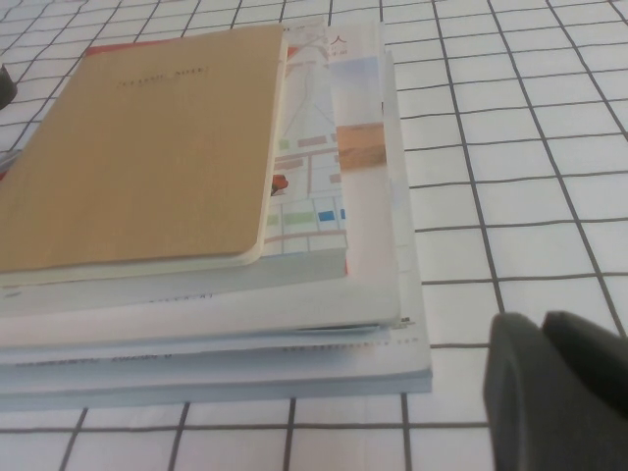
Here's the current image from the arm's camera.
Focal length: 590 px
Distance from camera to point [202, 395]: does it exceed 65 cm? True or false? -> False.
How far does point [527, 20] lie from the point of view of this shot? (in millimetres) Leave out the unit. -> 512
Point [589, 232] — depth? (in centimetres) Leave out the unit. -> 32.2
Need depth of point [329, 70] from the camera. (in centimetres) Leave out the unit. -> 42.4
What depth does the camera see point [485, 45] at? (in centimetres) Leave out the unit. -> 49.1
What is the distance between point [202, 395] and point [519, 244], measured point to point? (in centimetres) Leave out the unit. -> 18.5
